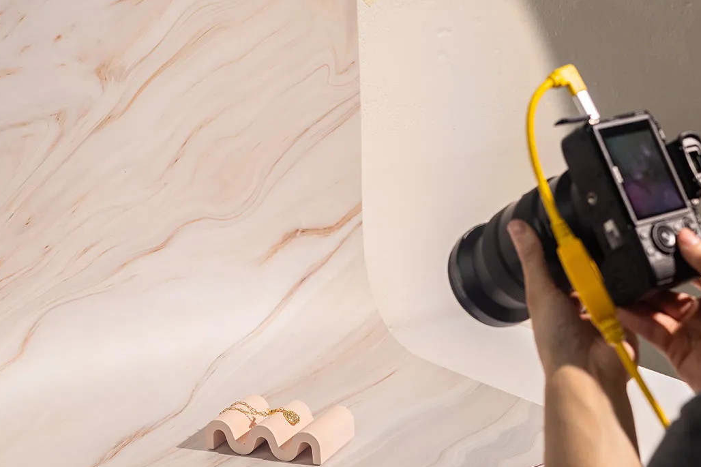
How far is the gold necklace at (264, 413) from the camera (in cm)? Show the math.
Opposite edges: (222, 410), (299, 422)
Actual span ≈ 12.4 cm
Apparent span = √((299 - 222)² + (422 - 410)²) = 78 px
Focal length ≈ 950 px
Depth = focal length × actual span / apparent span = 950 × 12.4 / 78 = 151.0 cm
